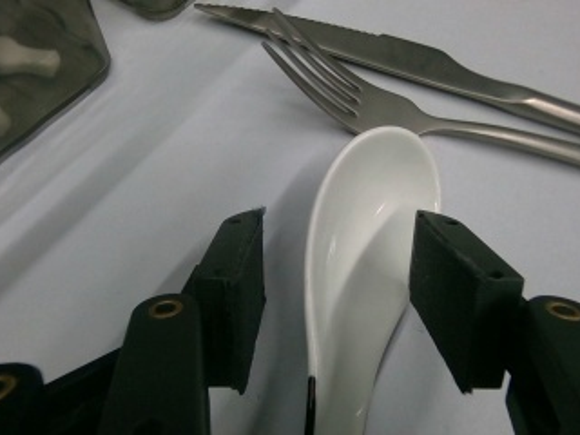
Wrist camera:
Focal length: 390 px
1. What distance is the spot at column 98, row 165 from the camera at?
About 119 mm
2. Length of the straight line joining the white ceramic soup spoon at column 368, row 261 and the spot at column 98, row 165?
About 84 mm
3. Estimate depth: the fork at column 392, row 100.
About 138 mm
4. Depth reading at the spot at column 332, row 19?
About 157 mm
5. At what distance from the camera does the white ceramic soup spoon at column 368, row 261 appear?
About 99 mm
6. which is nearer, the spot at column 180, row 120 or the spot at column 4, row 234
The spot at column 4, row 234
